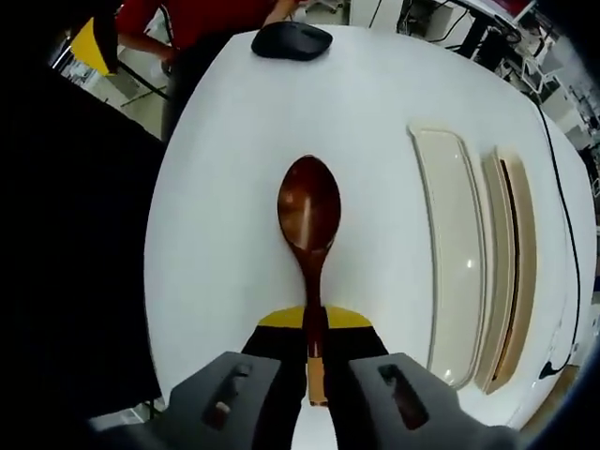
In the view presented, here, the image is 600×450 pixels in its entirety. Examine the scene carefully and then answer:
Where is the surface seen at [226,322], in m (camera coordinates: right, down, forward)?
(-0.062, 0.075, 0.122)

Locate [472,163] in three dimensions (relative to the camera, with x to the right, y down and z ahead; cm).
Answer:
(14.6, -5.0, 13.0)

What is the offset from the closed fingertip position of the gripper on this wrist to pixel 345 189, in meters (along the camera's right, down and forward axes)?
(0.013, -0.076, 0.007)

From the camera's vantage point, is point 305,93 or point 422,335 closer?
point 422,335

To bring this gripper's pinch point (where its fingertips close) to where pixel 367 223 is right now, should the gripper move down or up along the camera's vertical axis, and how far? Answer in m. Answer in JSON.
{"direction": "up", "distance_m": 0.053}

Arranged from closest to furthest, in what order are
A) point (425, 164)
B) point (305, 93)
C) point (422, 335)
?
point (422, 335), point (425, 164), point (305, 93)

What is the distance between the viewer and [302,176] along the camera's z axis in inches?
5.11

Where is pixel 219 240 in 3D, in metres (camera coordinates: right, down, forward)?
(-0.066, 0.015, 0.134)

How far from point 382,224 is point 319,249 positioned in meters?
0.046

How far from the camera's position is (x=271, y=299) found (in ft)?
0.405

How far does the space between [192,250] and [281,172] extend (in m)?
0.093

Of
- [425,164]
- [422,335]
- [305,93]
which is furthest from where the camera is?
[305,93]

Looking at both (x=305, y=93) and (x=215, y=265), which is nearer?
(x=215, y=265)

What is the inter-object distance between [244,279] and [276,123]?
12.5 centimetres

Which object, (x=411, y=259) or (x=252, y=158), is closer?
(x=411, y=259)

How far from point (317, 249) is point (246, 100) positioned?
0.499 ft

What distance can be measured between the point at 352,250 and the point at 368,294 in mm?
32

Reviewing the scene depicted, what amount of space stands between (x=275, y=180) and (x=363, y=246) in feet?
0.251

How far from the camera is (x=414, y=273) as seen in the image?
120 millimetres

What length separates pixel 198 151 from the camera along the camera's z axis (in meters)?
0.151

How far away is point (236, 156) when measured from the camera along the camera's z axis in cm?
14.6

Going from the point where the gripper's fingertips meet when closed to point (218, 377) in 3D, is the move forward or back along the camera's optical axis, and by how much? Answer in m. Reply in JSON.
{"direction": "back", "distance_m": 0.085}

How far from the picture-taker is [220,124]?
0.508 ft

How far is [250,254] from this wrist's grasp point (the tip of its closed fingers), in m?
0.061

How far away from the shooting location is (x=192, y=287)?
12.8 cm

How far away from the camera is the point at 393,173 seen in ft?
0.440

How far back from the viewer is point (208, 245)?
134 mm
